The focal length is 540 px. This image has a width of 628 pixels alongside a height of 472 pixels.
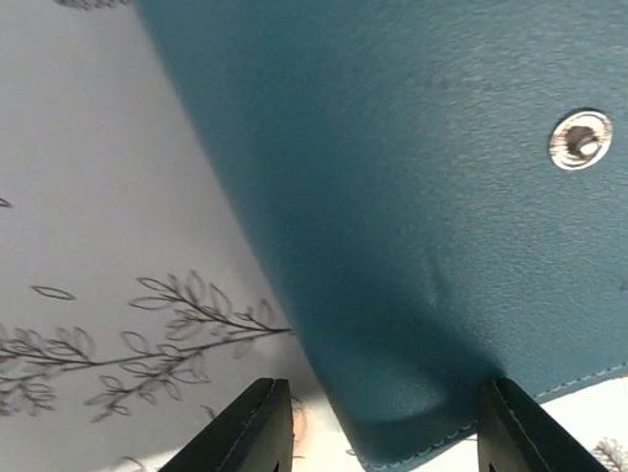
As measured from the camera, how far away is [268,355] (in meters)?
0.099

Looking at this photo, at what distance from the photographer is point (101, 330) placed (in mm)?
92

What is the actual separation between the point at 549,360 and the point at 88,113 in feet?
0.280

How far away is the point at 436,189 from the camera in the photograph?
0.242ft

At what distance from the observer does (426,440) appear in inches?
3.80

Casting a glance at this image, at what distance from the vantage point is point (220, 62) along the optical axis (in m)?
0.066

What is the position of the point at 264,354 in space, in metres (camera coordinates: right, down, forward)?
(-0.009, 0.021, 0.098)

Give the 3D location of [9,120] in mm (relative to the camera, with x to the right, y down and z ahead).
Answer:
(-43, -16, 80)

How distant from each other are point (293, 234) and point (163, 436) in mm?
49

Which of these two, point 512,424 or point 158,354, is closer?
point 512,424

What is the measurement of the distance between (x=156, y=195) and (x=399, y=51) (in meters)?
0.044

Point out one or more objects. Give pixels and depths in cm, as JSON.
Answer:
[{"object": "metal snap stud", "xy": [580, 140], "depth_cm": 7.3}]

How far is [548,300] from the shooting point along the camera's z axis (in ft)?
0.279

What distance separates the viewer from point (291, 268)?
8.0 centimetres

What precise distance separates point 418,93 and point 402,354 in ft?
0.137

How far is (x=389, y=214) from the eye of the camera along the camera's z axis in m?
0.075
